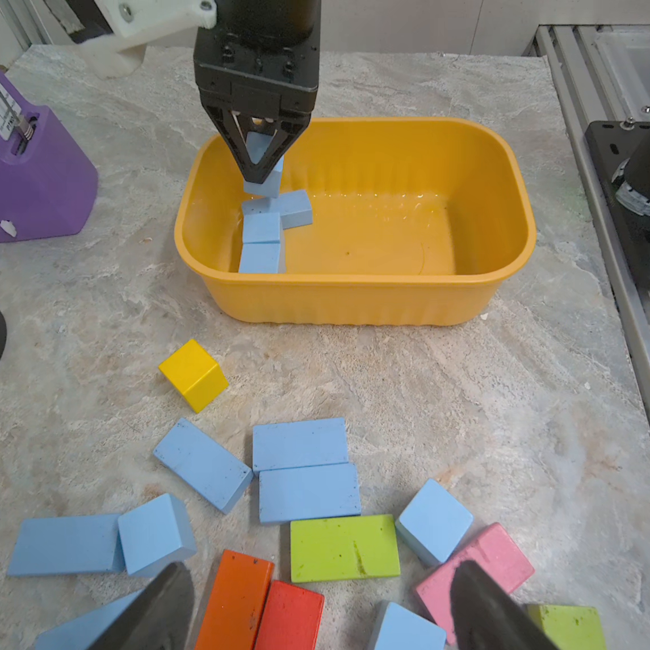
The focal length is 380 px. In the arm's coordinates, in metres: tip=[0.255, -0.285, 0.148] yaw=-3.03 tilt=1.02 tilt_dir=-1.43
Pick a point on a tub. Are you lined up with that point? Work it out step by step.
Tub: pixel (355, 282)
Going straight down, the gripper lands at: (338, 590)
Gap right in the picture ~ 0.015 m
Gap up in the picture ~ 0.146 m
Picture right, in the arm's axes = (cos(yaw), sin(yaw)) = (cos(-3.03), sin(-3.03)) = (-0.994, -0.111)
Picture up, in the arm's axes = (-sin(yaw), cos(yaw)) = (0.111, -0.994)
Move = gap right * picture right + gap up * picture up = 0.015 * (-0.994, -0.111) + 0.146 * (0.111, -0.994) = (0.001, -0.147) m
Goal = tip + move = (0.255, -0.285) + (0.001, -0.147) = (0.256, -0.432) m
Length of the move = sqrt(0.001**2 + (-0.147)**2) = 0.147 m
Lined up (within 0.02 m)? 0.147 >= 0.02, so no
